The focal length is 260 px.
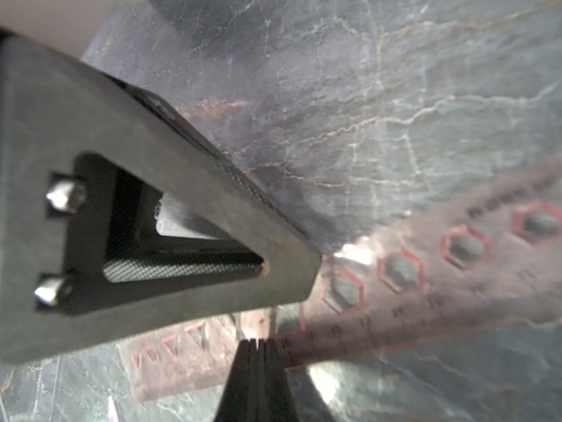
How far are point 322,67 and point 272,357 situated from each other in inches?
3.97

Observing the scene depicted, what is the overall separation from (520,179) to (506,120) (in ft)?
0.050

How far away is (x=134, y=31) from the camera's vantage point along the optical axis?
191 mm

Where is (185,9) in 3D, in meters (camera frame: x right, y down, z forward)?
(-0.062, -0.120, 0.159)

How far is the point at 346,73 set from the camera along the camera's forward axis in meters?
0.101

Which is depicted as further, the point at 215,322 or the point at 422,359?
the point at 215,322

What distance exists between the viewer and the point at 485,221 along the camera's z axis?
77 millimetres

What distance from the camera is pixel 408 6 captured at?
3.67 inches

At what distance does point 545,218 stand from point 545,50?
0.134 ft

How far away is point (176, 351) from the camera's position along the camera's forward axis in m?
0.125

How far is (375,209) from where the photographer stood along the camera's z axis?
0.295ft

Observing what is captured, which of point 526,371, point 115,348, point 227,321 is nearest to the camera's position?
point 526,371

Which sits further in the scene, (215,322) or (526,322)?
(215,322)

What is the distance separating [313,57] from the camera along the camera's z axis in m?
0.109

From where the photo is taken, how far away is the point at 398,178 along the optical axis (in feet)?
0.289

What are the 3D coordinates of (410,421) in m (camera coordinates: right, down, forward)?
(0.036, 0.055, 0.078)

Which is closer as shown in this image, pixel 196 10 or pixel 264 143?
pixel 264 143

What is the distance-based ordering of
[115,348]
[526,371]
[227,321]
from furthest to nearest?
[115,348] → [227,321] → [526,371]

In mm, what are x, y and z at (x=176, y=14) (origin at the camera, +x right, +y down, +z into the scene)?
(-69, -121, 164)

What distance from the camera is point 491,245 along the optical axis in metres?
0.075

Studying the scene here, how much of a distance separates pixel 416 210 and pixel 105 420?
19.7cm

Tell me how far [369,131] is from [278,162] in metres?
0.036

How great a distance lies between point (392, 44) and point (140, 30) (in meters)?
0.186
